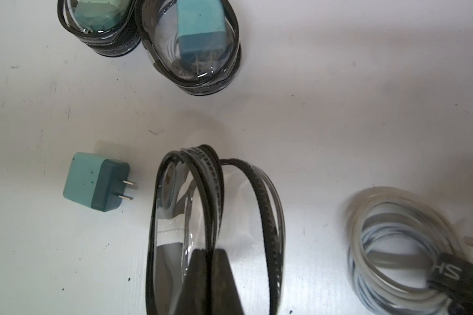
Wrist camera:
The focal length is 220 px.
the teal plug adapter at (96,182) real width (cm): 5
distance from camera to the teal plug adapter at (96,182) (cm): 19
